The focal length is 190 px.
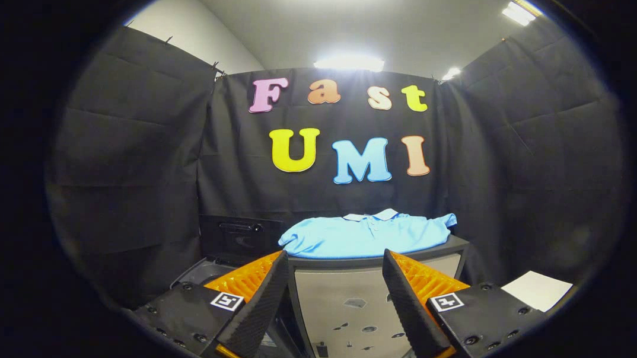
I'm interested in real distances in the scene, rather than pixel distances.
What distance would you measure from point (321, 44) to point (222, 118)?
2092 mm

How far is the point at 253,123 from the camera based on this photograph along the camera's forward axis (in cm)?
123.7

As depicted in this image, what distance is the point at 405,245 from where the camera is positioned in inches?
13.96

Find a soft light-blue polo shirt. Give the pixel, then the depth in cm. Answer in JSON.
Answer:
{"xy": [367, 234], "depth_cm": 45.0}

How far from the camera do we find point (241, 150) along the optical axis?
1.198 metres

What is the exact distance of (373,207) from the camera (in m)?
1.135

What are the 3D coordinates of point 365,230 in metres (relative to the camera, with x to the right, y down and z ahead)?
(0.119, 0.153, 0.476)

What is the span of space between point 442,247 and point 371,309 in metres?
0.230

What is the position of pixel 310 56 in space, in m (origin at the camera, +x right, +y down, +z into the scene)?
(-0.198, -2.183, 2.443)

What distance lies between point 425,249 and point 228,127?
134.2 centimetres

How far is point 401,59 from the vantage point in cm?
226.1

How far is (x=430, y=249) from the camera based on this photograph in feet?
1.070

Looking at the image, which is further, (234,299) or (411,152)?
(411,152)

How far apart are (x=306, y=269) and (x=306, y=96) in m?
1.278

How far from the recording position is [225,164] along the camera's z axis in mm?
1153

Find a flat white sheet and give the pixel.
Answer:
(537,290)

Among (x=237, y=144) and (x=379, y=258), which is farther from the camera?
(x=237, y=144)

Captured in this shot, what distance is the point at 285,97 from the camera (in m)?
1.268

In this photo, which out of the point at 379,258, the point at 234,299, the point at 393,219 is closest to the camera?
the point at 234,299
